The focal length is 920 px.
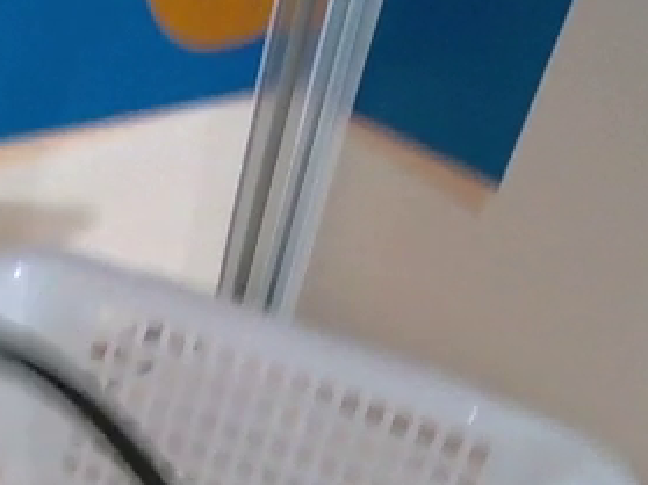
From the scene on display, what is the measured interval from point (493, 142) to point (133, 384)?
0.749ft

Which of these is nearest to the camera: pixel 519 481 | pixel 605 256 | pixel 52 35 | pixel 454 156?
pixel 519 481

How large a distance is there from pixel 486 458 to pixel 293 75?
254 mm

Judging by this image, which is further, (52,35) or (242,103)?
(242,103)

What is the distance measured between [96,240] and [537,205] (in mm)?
226

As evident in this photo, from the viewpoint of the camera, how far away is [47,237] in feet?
1.46

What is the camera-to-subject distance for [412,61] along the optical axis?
502 millimetres

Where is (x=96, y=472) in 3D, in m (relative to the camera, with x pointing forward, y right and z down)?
(0.376, -0.097, 0.098)

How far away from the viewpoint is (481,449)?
0.34m

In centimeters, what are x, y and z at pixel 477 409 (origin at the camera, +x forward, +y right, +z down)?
(34.6, 5.7, 6.3)

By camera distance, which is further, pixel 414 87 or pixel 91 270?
pixel 414 87

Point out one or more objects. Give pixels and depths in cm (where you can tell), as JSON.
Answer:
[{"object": "basket", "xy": [574, 474], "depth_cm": 33.1}, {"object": "black cable", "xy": [159, 474]}]

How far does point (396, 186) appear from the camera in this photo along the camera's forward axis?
1.724ft

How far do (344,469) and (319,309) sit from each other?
22.5 centimetres

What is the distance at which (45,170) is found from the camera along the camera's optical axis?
423 mm

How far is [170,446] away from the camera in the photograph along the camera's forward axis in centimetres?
37.0

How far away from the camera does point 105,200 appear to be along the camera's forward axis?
0.46 meters

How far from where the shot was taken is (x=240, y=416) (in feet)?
1.19
